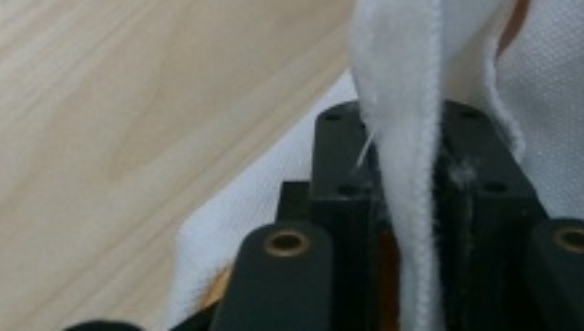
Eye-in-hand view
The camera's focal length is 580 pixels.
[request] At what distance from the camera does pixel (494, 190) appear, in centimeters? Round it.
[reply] 8cm
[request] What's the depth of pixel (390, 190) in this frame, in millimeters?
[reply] 85mm
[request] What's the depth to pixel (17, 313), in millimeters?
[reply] 136mm
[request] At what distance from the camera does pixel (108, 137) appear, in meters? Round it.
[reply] 0.15m
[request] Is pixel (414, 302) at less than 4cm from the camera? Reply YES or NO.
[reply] NO
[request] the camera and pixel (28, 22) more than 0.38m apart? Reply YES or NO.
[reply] NO
